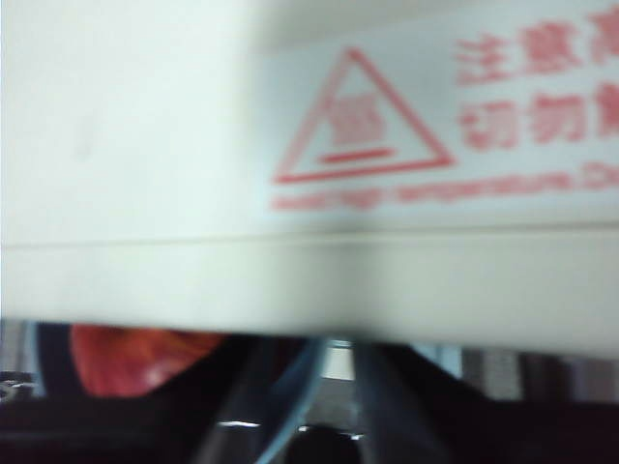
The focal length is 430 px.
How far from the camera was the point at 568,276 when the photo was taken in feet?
0.211

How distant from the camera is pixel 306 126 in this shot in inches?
3.12

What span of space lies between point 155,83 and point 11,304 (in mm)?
68

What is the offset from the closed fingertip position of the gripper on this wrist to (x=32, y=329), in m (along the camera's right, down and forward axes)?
(-0.117, 0.015, 0.047)

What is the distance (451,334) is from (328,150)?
0.123 ft

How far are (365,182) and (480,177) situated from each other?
18mm

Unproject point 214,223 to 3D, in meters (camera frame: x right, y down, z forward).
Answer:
(-0.021, -0.001, 0.087)

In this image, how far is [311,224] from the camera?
3.09 inches

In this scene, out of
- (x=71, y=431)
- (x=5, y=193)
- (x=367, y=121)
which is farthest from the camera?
(x=5, y=193)

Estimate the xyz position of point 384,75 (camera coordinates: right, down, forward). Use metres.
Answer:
(0.011, -0.026, 0.074)

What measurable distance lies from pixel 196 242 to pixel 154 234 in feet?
0.038

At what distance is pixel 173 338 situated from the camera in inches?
5.56

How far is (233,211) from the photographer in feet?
0.281

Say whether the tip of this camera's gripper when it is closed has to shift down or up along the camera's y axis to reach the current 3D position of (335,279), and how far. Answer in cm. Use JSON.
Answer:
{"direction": "up", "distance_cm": 1.7}

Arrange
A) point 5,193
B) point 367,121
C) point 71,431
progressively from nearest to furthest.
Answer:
1. point 71,431
2. point 367,121
3. point 5,193

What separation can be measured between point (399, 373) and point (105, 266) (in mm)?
69

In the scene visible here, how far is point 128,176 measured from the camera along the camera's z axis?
0.318ft

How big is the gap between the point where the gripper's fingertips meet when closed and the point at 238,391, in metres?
0.051

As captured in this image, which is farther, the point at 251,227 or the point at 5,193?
the point at 5,193

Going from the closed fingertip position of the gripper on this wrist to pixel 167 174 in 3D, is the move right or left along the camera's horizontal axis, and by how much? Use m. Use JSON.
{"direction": "left", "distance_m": 0.031}

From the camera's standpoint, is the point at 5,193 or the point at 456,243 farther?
the point at 5,193

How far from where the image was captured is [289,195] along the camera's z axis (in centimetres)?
8.1

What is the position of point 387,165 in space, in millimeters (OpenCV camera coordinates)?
(12, -11, 73)

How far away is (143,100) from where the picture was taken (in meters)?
0.095

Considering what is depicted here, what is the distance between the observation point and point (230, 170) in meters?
0.086

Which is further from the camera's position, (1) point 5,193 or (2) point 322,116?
(1) point 5,193
